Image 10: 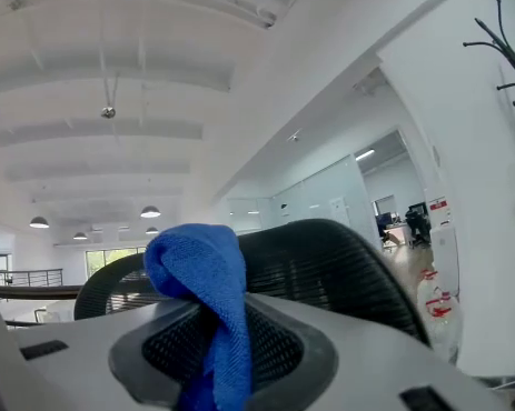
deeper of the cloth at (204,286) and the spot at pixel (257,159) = The spot at pixel (257,159).
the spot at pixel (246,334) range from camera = 8.2 cm.
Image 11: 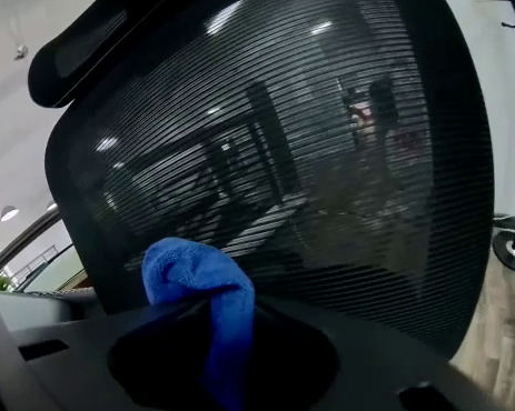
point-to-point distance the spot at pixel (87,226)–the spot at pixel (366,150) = 34.0 cm.
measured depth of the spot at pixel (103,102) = 13.3 cm.
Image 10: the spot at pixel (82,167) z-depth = 271.1 cm.
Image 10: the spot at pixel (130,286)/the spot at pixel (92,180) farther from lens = The spot at pixel (92,180).
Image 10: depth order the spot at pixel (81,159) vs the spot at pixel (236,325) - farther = The spot at pixel (81,159).
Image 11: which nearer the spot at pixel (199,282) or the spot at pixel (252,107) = The spot at pixel (199,282).
